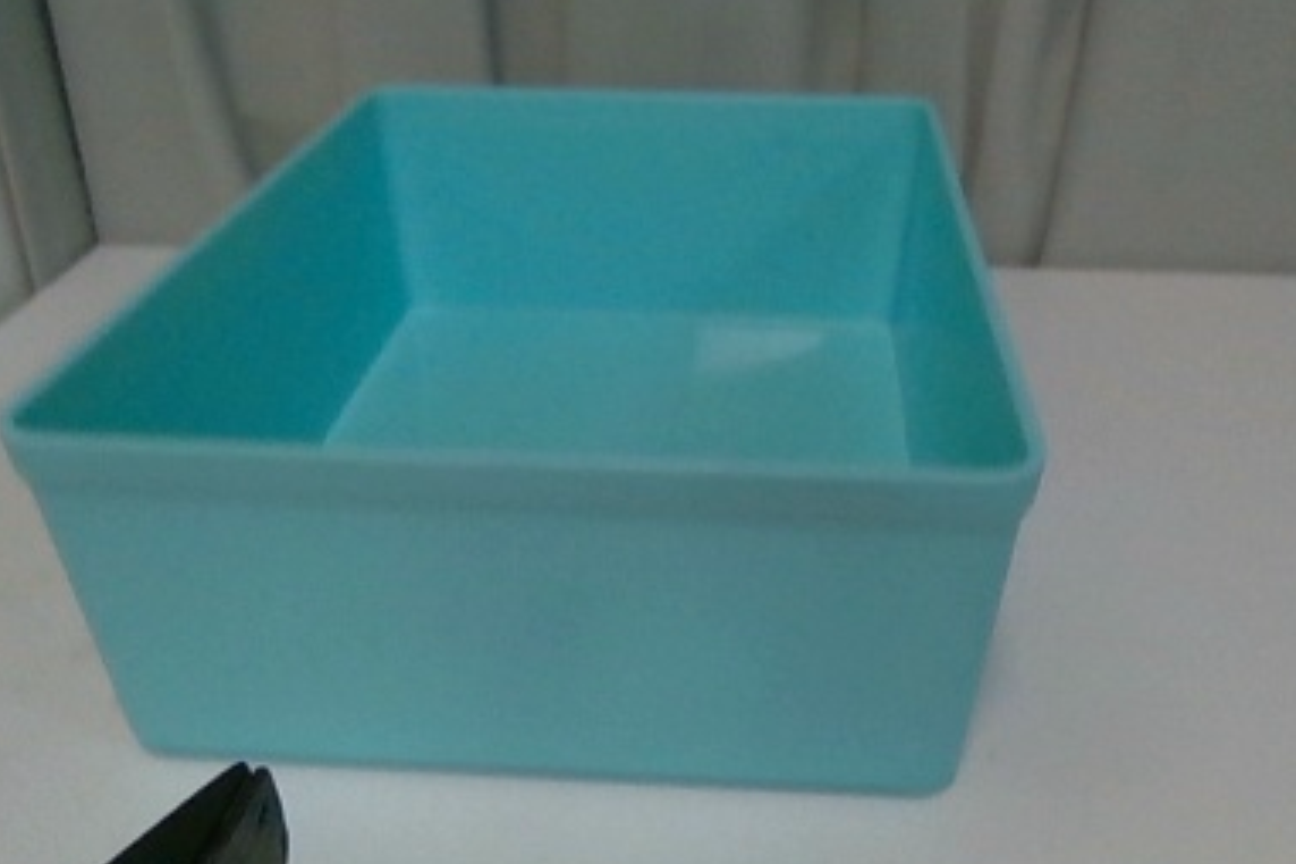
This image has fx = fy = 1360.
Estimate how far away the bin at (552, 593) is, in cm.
33.1
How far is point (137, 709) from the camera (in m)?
0.38
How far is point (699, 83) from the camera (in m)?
0.63
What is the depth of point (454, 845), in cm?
36.6
